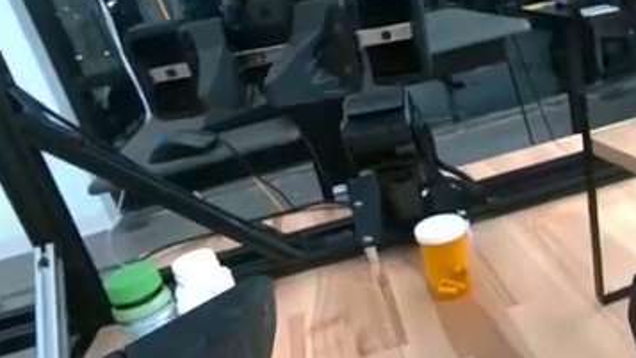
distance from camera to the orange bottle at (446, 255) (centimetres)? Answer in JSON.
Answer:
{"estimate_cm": 49.3}
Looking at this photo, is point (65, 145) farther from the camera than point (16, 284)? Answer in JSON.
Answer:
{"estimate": false}
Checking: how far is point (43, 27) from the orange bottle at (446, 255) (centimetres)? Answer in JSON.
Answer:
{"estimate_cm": 361.8}
